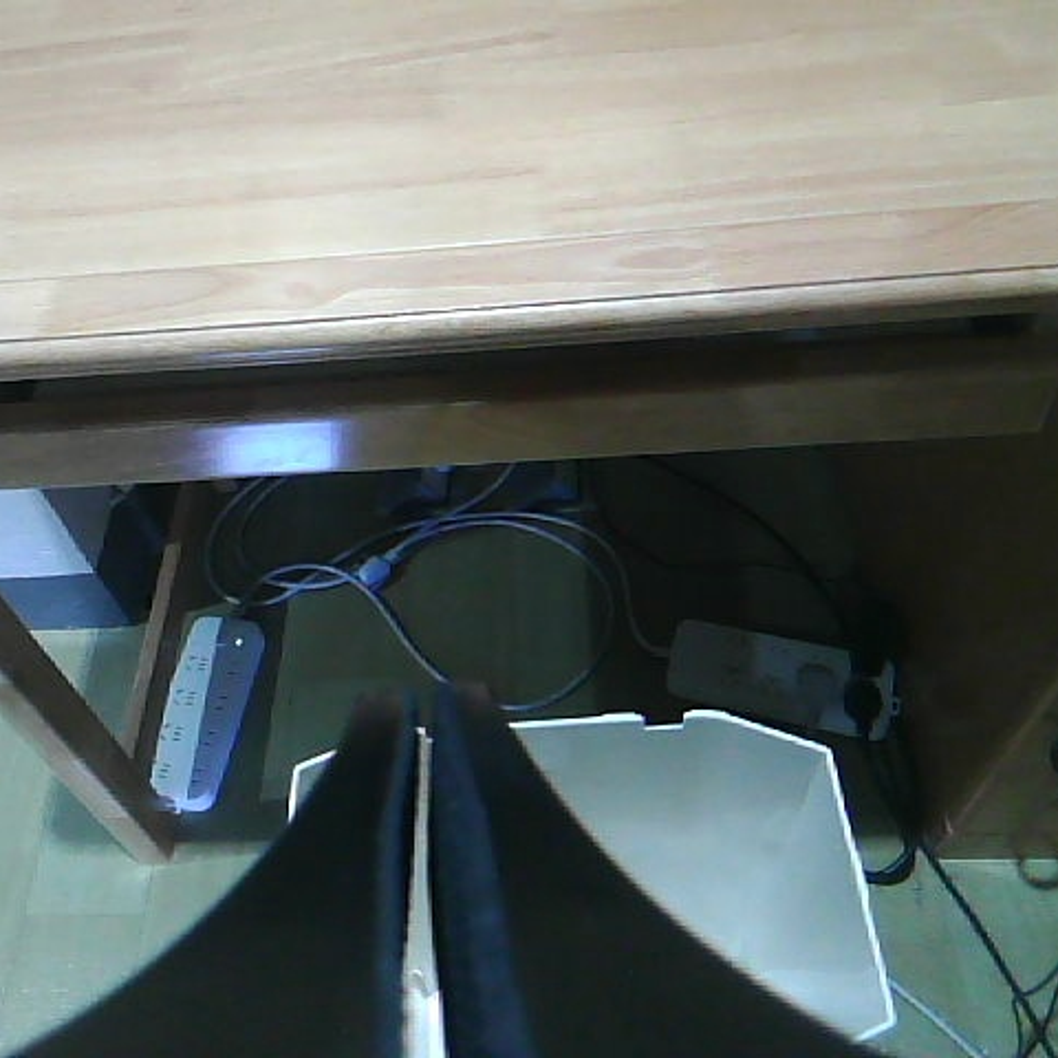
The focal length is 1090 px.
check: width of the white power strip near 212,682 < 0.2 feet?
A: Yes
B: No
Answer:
B
